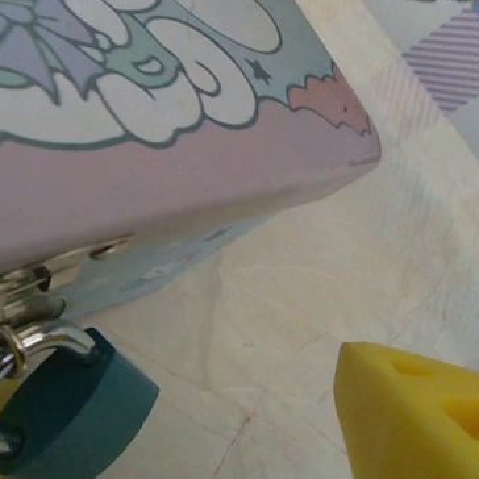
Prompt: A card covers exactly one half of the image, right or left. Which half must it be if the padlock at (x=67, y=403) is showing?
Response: right

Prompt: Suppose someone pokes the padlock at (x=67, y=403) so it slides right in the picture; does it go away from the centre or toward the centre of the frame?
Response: toward the centre

